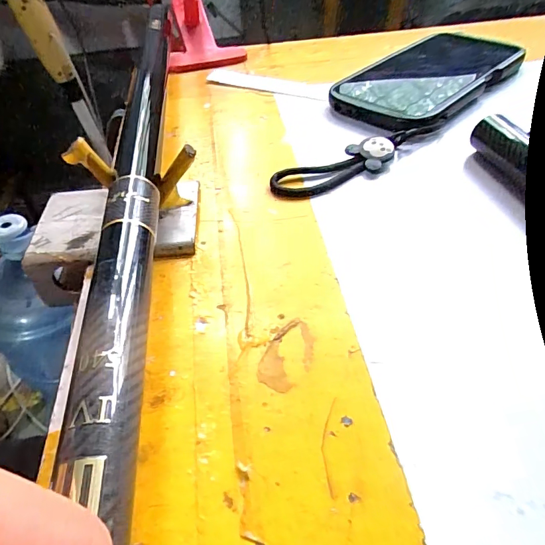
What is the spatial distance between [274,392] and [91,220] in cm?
13.4

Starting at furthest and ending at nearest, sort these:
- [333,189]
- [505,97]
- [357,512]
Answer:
[505,97], [333,189], [357,512]

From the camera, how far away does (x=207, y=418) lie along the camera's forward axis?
143mm

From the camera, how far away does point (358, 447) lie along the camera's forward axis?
134mm

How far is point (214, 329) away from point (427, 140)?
0.615 ft

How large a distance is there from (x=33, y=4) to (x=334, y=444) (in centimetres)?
111.3

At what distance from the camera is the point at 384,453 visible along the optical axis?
132mm

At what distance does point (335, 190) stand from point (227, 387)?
13.1 centimetres

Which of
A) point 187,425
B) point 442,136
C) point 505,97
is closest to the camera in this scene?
point 187,425

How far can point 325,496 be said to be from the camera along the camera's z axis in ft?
0.410

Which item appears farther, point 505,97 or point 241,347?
point 505,97

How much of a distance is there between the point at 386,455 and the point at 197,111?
0.271 meters

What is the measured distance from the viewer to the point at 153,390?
151mm

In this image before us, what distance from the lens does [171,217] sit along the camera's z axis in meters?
0.214

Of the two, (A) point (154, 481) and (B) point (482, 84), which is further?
(B) point (482, 84)

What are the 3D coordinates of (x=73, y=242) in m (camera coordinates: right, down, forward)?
(-0.097, -0.014, 0.202)

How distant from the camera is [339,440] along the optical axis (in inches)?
5.36

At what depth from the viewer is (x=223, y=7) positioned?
1.220 metres

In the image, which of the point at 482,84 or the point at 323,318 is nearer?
the point at 323,318

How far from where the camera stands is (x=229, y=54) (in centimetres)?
37.6

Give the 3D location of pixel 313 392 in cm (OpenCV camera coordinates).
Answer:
(1.5, 4.3, 14.8)

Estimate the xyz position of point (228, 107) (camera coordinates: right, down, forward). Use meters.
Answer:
(-0.033, -0.123, 0.310)

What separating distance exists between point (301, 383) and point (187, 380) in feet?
0.138
